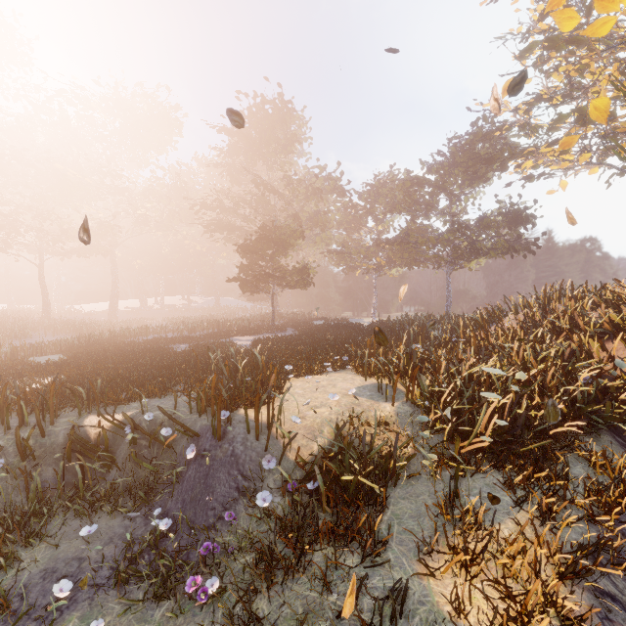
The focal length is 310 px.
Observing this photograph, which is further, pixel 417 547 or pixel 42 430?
pixel 42 430

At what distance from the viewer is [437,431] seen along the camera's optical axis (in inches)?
269

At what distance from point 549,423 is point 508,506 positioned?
224 centimetres

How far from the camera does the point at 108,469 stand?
6832 mm

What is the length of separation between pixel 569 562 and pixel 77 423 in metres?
9.49

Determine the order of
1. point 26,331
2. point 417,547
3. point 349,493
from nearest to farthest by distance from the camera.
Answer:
point 417,547, point 349,493, point 26,331

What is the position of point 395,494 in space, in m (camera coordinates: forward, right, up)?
(5.36, 1.42, -3.11)

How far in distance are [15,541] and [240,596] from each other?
4042 mm

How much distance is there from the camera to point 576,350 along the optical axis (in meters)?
8.73

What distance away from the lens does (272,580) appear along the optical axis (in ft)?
12.7

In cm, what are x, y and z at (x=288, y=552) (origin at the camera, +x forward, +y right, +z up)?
(425, -34, -325)

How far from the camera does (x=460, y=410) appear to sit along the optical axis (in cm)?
736

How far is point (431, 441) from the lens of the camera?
21.6 feet

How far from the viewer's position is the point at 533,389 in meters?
7.89

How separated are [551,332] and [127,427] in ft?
43.8

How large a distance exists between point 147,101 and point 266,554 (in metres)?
66.1

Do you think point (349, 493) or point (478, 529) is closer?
point (478, 529)

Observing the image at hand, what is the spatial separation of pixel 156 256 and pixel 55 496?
71.7 metres

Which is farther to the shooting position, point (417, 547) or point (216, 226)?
point (216, 226)

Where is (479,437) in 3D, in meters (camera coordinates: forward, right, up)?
(6.18, 3.29, -2.46)

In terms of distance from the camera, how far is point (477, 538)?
392 cm

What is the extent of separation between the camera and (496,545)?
4168 mm

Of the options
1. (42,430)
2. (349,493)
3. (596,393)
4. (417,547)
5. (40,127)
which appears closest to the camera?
(417,547)
